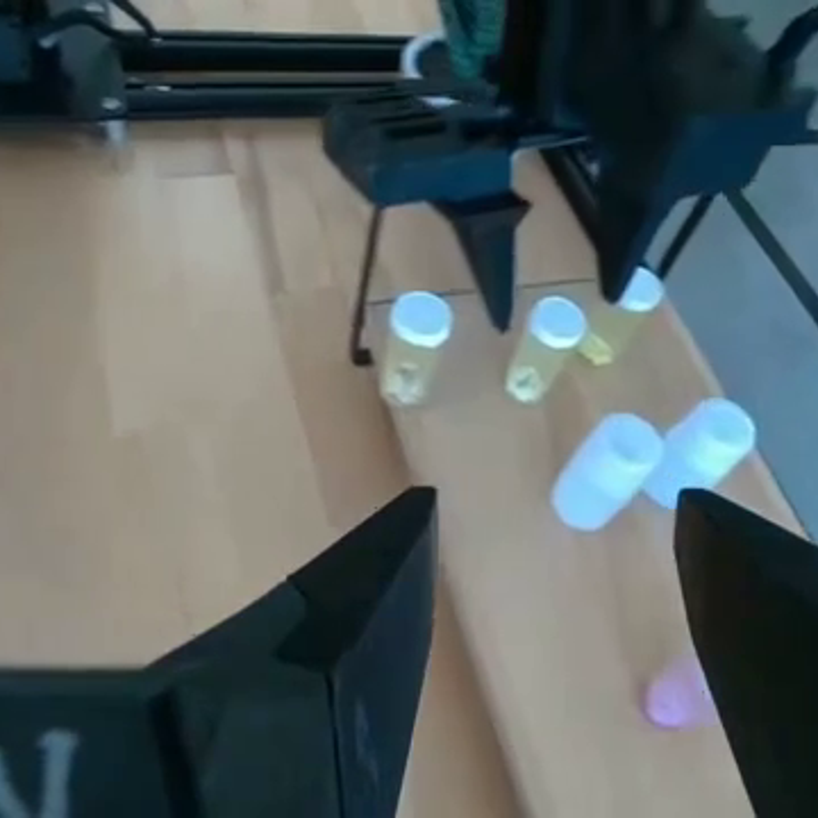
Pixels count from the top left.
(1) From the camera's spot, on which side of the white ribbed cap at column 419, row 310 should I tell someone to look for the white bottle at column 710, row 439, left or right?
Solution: right
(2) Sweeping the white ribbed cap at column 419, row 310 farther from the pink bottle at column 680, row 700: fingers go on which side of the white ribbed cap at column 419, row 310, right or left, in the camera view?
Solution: right
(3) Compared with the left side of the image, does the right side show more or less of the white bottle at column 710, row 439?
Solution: more
